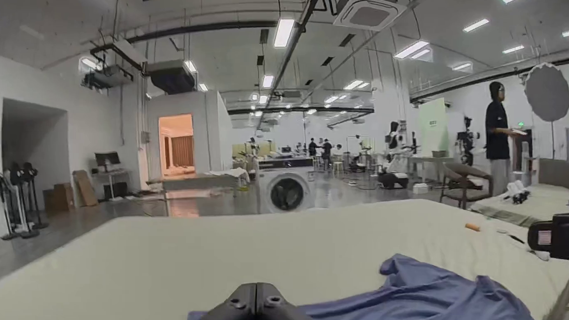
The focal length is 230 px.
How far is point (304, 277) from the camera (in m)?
0.589
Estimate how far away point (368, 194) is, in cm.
449.6
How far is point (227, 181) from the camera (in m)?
2.268
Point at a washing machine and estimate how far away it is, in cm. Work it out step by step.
Pixel: (287, 187)
Endpoints: (257, 186), (314, 182)
Apparent size = √((314 - 257)² + (186 - 182)²) = 57 px
Actual size ≈ 61.0 cm
Depth = focal length · actual size / apparent size = 230 · 61.0 / 57 = 246.1 cm
